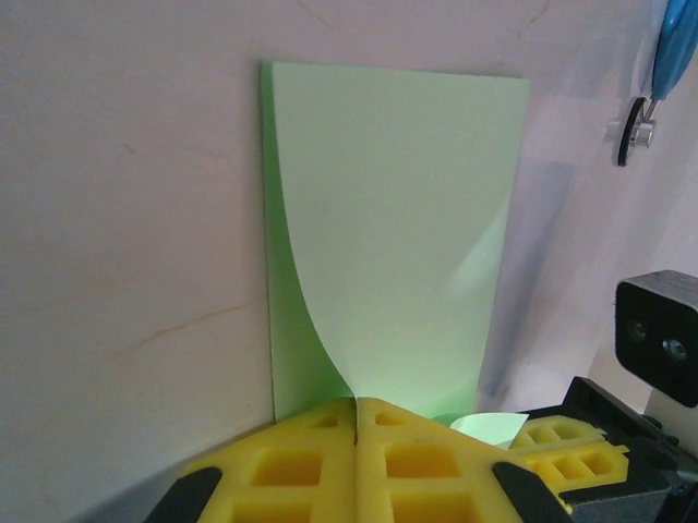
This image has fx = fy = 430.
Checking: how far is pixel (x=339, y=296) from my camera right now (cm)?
around 8.4 cm
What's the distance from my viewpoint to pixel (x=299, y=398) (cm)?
around 8.4 cm
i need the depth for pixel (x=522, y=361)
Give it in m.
around 0.239 m
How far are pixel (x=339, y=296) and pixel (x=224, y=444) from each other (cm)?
around 3.3 cm
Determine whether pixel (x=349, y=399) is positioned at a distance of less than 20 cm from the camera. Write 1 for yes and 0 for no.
1
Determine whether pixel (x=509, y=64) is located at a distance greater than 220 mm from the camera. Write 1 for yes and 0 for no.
0
